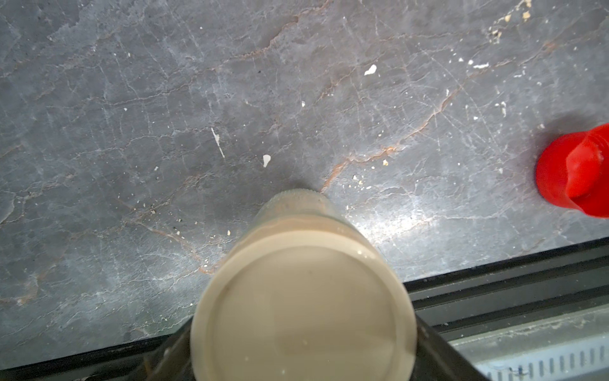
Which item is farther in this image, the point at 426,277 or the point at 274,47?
the point at 426,277

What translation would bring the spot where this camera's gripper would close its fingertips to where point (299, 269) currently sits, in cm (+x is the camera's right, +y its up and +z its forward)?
(-0.1, 2.6, -2.3)

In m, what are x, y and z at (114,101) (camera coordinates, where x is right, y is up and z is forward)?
(-0.160, 0.073, 0.181)

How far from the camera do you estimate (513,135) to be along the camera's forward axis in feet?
0.64

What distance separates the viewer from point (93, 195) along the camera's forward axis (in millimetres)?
190

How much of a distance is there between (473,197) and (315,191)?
0.15 m

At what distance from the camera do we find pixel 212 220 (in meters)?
0.20

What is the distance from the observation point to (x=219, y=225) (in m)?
0.20

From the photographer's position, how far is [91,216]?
7.58 inches

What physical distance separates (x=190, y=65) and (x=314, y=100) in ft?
0.35

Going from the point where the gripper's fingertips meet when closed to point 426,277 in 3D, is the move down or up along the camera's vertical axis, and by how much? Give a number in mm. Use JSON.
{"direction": "down", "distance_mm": 28}

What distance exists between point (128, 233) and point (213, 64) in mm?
161

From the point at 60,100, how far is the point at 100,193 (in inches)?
3.07

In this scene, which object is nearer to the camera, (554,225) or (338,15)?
(338,15)

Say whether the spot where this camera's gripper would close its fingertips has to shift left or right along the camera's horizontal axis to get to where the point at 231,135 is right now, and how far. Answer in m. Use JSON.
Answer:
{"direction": "left", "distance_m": 0.062}

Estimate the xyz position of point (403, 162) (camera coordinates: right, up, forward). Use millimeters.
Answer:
(93, 26, 195)

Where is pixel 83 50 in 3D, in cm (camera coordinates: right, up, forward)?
(-18.1, 11.0, 17.5)

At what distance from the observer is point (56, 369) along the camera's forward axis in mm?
210

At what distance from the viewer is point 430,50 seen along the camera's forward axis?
0.18 m

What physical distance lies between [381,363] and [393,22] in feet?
0.74

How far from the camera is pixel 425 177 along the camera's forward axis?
0.20 m

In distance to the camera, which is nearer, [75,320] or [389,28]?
[389,28]

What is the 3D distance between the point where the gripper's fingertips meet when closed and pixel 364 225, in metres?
0.12

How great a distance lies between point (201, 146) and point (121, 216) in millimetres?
96

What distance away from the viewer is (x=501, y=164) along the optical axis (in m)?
0.20
